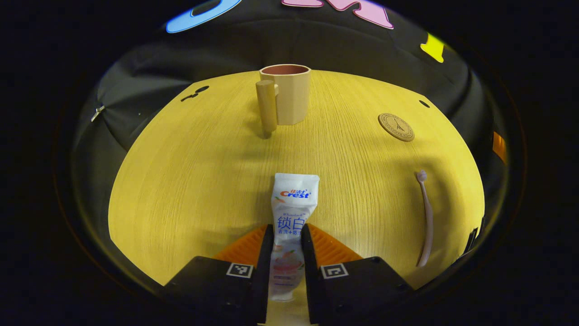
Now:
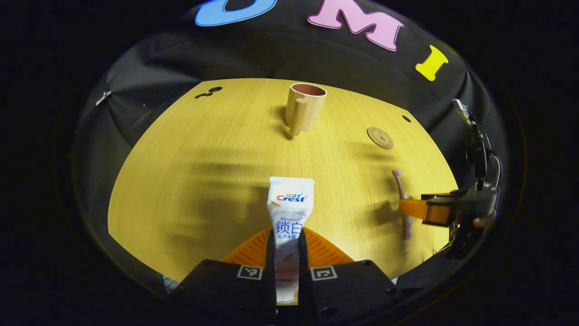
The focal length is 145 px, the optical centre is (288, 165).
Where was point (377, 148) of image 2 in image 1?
[393, 140]
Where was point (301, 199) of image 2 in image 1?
[305, 195]
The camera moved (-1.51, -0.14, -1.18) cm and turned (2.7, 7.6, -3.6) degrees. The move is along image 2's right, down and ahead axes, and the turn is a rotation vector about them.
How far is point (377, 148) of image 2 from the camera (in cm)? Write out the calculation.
Match in image 1: (393, 140)
Lens distortion: too large to triangulate
Estimated depth ~ 31.3 cm
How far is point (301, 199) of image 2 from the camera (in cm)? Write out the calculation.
Match in image 1: (305, 195)
Lens distortion: small
With the camera's turn undone = (305, 195) rotated by (-2.7, -7.6, 3.6) degrees = (284, 202)
Disparity in x = 284 - 301 = -17 px
Pixels from centre = 284 - 288 = -4 px
Depth = (focal length * move right - pixels from centre * move ahead) / disparity = (145 * (-1.51) - (-4) * (-1.18)) / (-17) = (-218.95 - 4.72) / (-17) = -223.67 / (-17) = 13.2 cm
